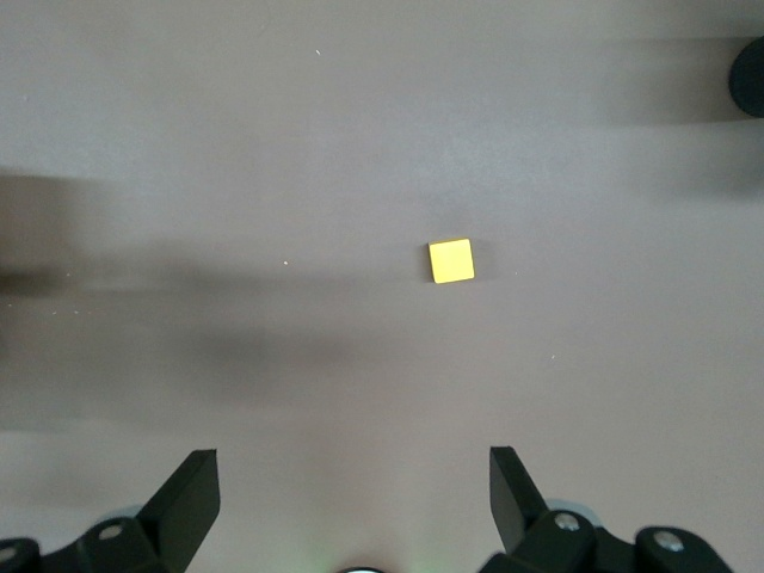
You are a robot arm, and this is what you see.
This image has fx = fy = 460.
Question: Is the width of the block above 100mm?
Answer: No.

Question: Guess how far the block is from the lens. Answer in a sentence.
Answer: In this image, the depth of the block is roughly 573mm.

